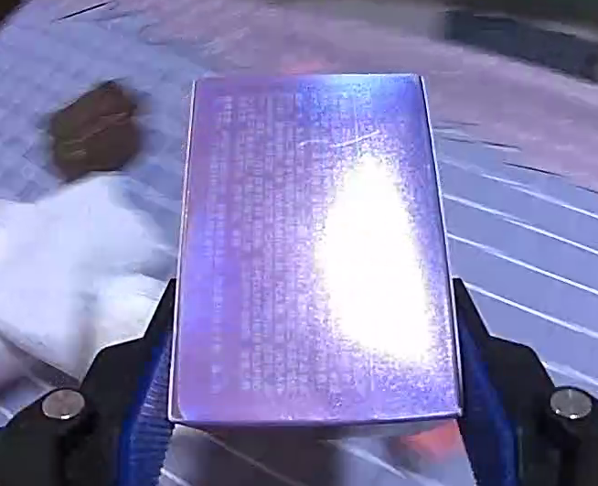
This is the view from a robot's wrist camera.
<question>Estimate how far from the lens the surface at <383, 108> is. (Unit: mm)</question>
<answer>approx. 115 millimeters</answer>
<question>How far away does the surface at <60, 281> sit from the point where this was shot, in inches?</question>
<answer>approx. 10.0 inches</answer>
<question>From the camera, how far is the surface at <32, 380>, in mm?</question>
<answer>approx. 271 millimeters</answer>
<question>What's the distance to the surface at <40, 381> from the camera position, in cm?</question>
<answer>approx. 27.0 centimeters</answer>
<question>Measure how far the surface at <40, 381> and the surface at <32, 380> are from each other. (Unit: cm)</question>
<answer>approx. 0.6 centimeters</answer>
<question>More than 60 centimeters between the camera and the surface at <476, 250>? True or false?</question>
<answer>false</answer>
